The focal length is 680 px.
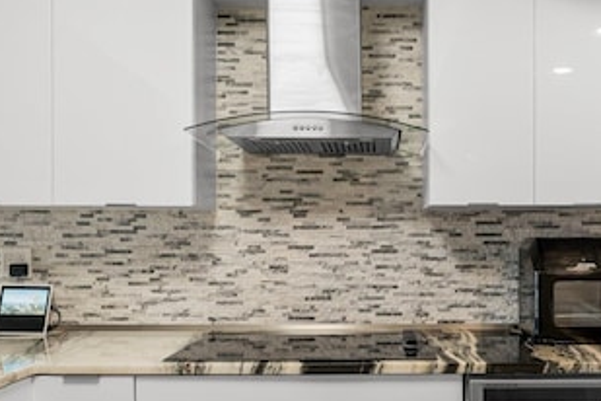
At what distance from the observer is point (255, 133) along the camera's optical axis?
2258mm

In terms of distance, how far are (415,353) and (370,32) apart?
1.28 meters

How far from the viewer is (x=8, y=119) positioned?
7.92 feet

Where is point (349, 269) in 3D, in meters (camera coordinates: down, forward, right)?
(0.26, 2.58, 0.19)

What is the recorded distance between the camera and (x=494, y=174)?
2230 mm

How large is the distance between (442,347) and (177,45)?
1322mm

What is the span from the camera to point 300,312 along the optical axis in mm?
2580

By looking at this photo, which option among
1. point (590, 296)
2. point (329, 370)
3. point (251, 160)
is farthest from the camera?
point (251, 160)

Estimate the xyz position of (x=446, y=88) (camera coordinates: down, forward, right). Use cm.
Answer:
(-37, 227, 49)

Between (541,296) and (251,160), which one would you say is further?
(251,160)

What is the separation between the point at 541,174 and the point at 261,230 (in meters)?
1.05

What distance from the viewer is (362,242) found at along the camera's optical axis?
2.59 m

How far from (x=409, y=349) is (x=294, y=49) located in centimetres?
108

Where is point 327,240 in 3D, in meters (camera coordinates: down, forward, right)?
(0.15, 2.60, 0.11)

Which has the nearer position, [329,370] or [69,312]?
[329,370]

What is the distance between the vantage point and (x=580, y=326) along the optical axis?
2172mm

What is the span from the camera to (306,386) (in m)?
1.89

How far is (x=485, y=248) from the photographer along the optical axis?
253 centimetres

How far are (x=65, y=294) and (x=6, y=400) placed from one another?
859 mm

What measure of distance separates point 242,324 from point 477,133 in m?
1.12

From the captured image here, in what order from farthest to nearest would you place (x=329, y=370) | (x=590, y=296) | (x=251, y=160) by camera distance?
(x=251, y=160) → (x=590, y=296) → (x=329, y=370)

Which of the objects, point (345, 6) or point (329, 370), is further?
point (345, 6)

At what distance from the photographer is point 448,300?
99.4 inches
